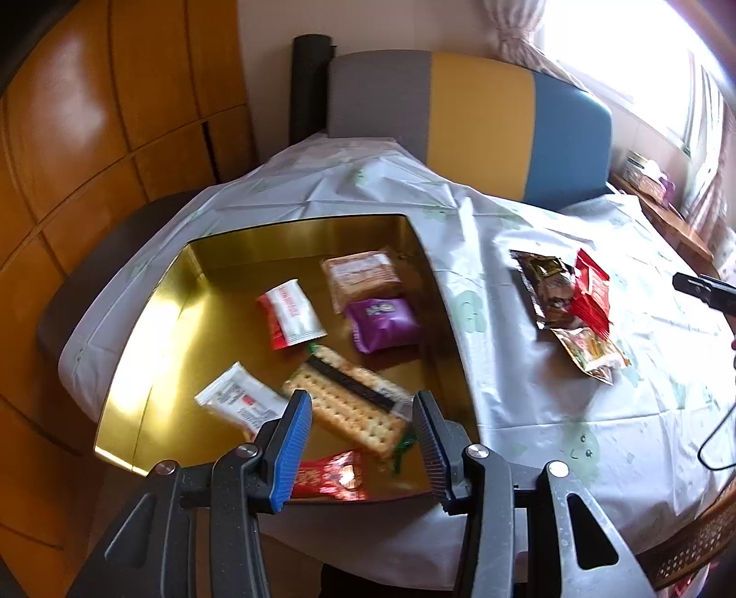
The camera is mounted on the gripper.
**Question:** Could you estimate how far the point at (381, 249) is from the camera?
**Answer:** 11.9 in from the camera.

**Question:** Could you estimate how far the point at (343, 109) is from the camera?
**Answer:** 32.5 in from the camera.

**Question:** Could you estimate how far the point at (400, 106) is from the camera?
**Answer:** 30.6 in from the camera.

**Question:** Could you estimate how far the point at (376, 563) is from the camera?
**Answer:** 5.3 in from the camera.

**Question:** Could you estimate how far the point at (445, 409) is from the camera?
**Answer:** 7.8 in from the camera.

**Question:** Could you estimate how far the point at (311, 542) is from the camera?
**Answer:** 5.8 in from the camera.

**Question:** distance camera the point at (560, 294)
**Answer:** That's 9.6 in.

